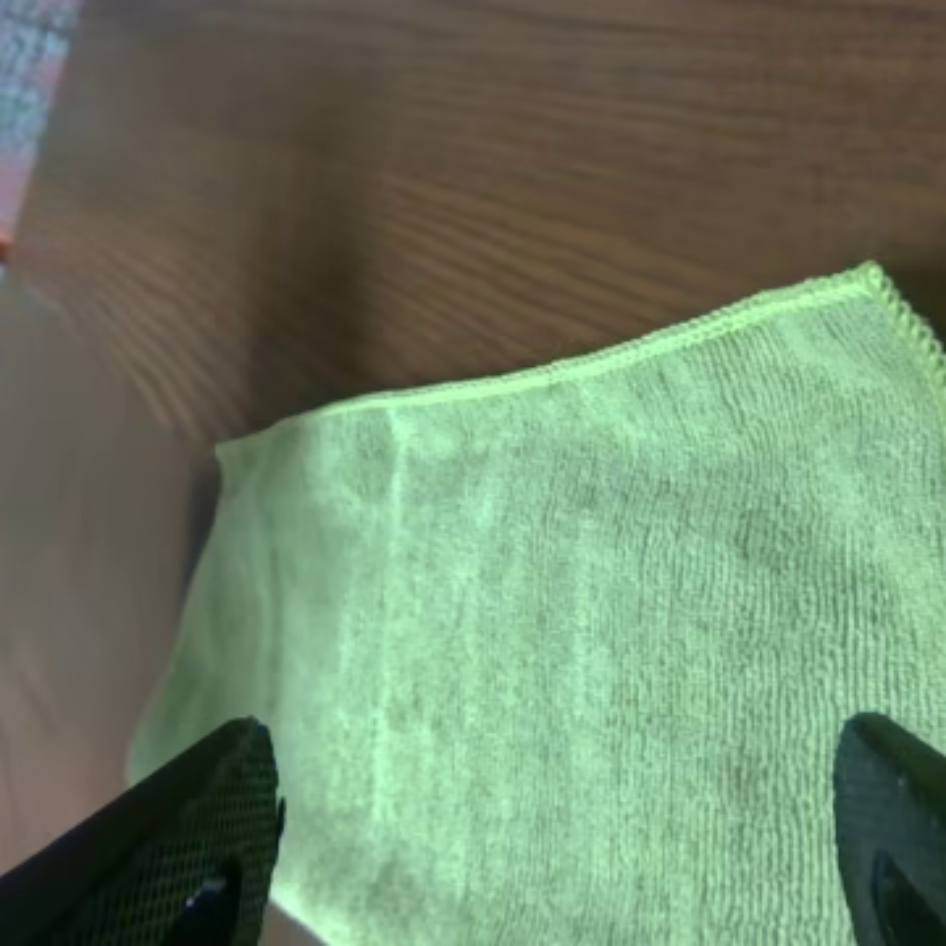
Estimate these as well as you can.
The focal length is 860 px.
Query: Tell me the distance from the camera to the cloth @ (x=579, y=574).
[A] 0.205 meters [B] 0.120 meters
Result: A
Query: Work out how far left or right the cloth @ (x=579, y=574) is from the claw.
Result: right 0.008 meters
